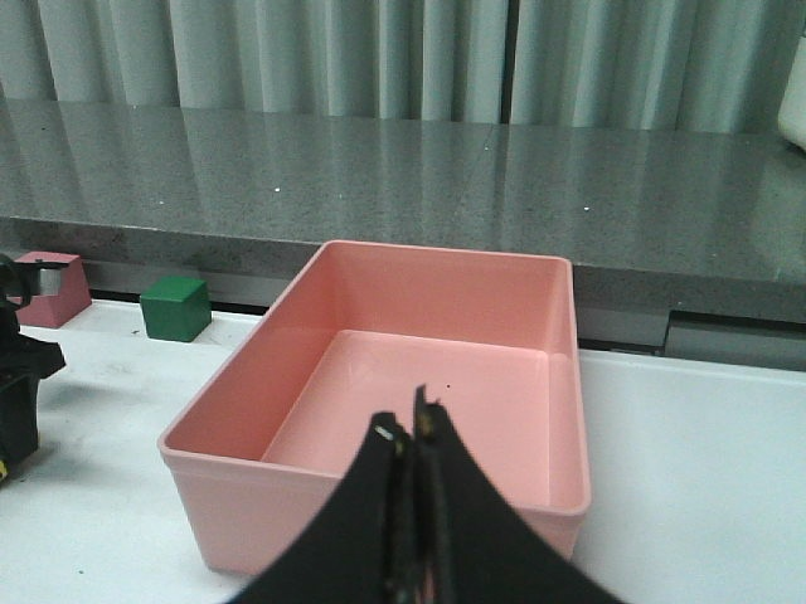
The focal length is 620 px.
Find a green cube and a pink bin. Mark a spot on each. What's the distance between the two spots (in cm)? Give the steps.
Green cube: pixel (174, 305), depth ~ 62.1 cm
Pink bin: pixel (375, 321), depth ~ 63.7 cm
Gap in the image plane ~ 20.1 cm
Depth gap = 63.7 - 62.1 = 1.6 cm
Distance = sqrt(gap in the image plane**2 + depth gap**2) = sqrt(20.1**2 + 1.6**2) = 20.2 cm
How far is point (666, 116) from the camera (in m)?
1.11
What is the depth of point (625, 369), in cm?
59.6
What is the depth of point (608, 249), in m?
0.62
